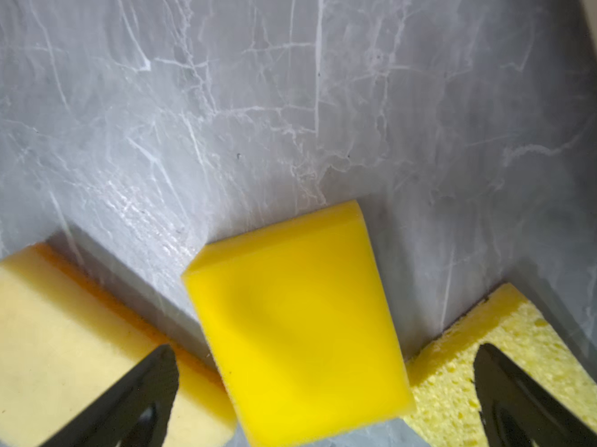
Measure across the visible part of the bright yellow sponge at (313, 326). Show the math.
Physical size ≈ 7.4 cm
Opposite edges: (213, 356), (387, 305)
Size in pixels = √((387 − 213)² + (356 − 305)²) = 181 px
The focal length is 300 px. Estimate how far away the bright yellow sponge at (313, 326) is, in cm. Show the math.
Depth = focal length × physical size ÷ size in pixels = 300 × 7.4 ÷ 181 = 12.3 cm
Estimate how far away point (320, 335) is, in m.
0.12
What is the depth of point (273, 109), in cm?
12.6
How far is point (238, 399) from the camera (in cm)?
12.7
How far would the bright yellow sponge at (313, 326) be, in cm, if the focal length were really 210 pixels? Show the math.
Depth = focal length × physical size ÷ size in pixels = 210 × 7.4 ÷ 181 = 8.6 cm
